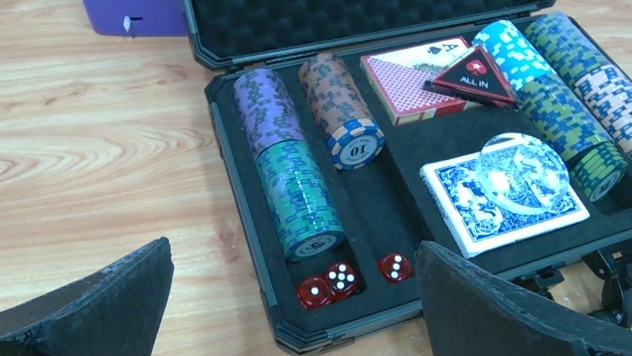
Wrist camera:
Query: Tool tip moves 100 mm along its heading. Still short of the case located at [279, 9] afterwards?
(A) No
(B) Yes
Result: B
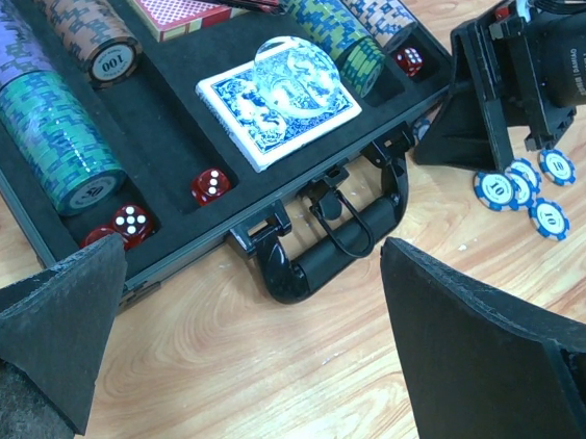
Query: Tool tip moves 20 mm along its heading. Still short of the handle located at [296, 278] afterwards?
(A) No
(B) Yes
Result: B
